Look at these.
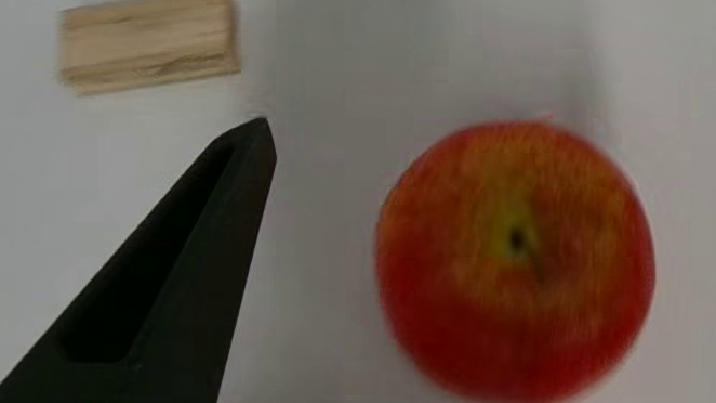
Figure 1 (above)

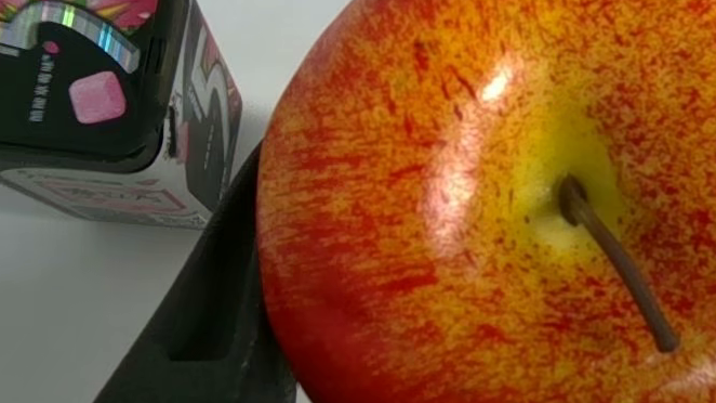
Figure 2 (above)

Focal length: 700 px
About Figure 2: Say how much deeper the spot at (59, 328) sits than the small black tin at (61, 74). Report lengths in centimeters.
7.2 centimetres.
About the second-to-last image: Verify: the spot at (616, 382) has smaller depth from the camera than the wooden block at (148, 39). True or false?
True.
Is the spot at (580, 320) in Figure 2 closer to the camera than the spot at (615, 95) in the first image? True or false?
True.
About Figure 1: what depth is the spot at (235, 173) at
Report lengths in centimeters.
11.0 centimetres.
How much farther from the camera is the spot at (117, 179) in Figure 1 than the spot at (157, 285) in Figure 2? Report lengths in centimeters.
6.7 centimetres.
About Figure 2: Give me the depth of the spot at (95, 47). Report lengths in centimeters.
13.6 centimetres.
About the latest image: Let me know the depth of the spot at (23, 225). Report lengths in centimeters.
21.3 centimetres.
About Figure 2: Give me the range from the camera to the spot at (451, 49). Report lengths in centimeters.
7.1 centimetres.
